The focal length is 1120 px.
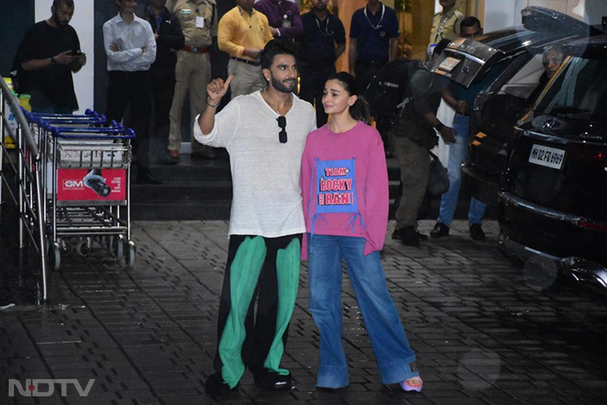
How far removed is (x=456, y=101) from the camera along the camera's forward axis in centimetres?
1173

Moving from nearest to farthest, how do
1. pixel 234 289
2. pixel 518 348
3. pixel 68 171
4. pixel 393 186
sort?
1. pixel 234 289
2. pixel 518 348
3. pixel 68 171
4. pixel 393 186

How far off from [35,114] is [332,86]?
16.3ft

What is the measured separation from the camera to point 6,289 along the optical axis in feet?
29.6

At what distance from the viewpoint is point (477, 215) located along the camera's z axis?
39.2 ft

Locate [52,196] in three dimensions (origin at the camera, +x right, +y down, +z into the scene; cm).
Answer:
(-220, -5, 983)

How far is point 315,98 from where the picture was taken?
558 inches

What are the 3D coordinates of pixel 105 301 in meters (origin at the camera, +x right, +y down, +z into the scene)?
(-1.53, 0.76, 8.67)

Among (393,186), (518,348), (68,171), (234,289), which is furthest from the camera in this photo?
(393,186)

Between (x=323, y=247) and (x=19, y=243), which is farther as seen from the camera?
(x=19, y=243)

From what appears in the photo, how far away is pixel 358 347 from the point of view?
7.57 metres

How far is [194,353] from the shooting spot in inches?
288

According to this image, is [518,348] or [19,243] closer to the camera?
[518,348]

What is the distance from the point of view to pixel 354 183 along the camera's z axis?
21.0 ft

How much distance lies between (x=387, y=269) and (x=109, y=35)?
4802 mm

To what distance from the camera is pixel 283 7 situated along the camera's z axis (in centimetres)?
1419

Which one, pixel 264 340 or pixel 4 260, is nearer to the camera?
pixel 264 340

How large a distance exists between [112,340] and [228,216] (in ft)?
17.6

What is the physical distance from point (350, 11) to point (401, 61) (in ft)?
18.0

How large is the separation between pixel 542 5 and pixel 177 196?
611cm

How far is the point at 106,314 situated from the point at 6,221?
13.9 feet

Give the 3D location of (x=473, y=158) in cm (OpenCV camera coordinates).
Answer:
(166, -43, 1095)

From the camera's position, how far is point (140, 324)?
315 inches
